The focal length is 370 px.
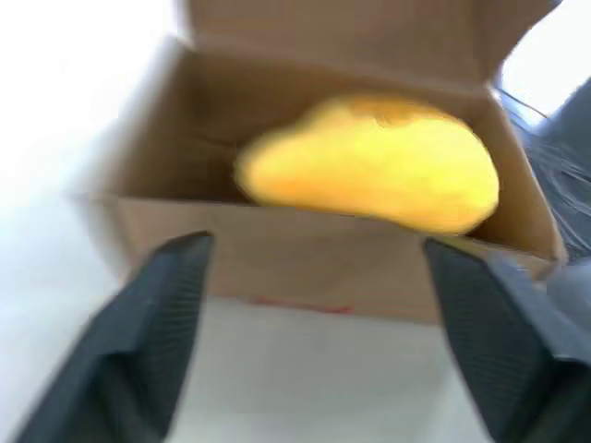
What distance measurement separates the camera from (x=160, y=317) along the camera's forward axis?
65 millimetres

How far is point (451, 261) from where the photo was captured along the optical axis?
0.087 m

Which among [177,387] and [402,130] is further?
[402,130]

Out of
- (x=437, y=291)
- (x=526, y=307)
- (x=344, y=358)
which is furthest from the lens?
(x=344, y=358)

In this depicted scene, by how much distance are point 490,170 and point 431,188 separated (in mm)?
32

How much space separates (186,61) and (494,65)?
0.537ft

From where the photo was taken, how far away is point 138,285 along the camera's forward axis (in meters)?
0.068

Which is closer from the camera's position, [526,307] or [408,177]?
[526,307]

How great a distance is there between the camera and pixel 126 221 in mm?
114

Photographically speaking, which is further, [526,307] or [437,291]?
[437,291]

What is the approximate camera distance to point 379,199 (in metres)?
0.121

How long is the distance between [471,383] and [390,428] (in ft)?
0.214

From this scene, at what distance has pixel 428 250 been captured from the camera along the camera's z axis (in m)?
0.103

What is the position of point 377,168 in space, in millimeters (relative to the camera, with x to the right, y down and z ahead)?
(27, -18, 122)

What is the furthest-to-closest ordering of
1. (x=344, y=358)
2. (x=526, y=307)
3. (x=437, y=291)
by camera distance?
(x=344, y=358) → (x=437, y=291) → (x=526, y=307)

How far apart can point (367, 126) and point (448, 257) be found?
0.058 metres

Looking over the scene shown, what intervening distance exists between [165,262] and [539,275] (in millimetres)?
132

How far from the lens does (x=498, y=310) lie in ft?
0.223

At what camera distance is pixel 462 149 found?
13.1 centimetres

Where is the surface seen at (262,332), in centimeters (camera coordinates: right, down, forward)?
(-1.3, 4.3, 14.1)

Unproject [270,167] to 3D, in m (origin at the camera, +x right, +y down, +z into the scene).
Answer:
(-0.008, -0.018, 0.121)

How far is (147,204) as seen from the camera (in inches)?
4.29

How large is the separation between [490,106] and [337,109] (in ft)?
0.361
